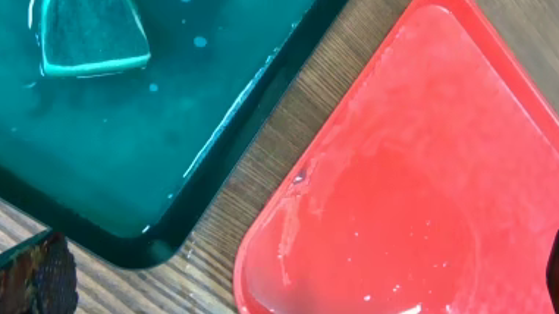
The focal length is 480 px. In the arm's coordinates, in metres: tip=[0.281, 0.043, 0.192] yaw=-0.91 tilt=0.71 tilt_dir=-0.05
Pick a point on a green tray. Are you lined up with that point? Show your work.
Green tray: at (107, 151)
Going straight down, the gripper lands at: (133, 162)
Error right in the picture: about -0.014 m
Error up in the picture: about 0.006 m
Picture right, in the arm's axes = (cos(yaw), sin(yaw)) = (cos(-0.91), sin(-0.91)) = (0.614, -0.790)
Picture up, in the arm's axes = (-sin(yaw), cos(yaw)) = (0.790, 0.614)
Move = error right * picture right + error up * picture up = -0.014 * (0.614, -0.790) + 0.006 * (0.790, 0.614) = (-0.004, 0.015) m
Target = tip + move = (0.281, 0.043) + (-0.004, 0.015) = (0.277, 0.058) m
Distance to move = sqrt((-0.004)^2 + 0.015^2) = 0.016 m
Lined up (within 0.02 m)? 0.016 < 0.02, so yes
